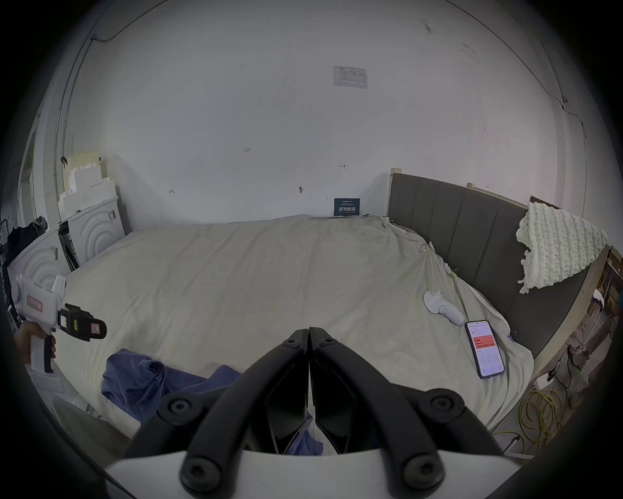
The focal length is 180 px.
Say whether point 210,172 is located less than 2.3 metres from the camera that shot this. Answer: Yep.
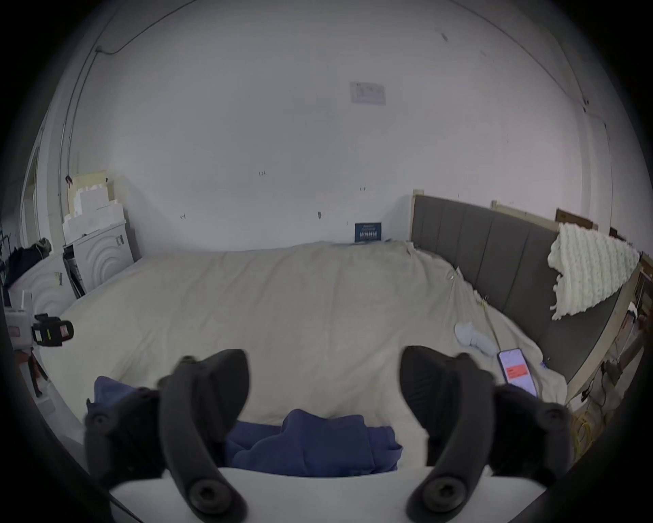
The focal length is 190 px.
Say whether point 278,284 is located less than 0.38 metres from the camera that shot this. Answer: Nope.
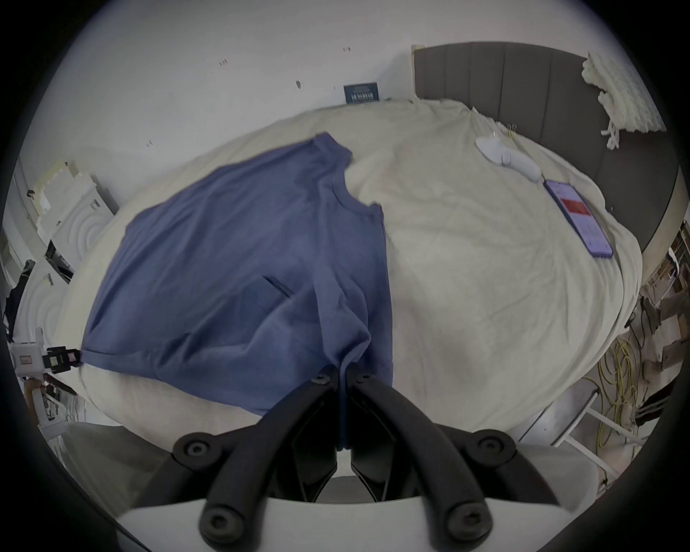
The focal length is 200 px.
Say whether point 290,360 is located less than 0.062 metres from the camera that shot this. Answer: Nope.
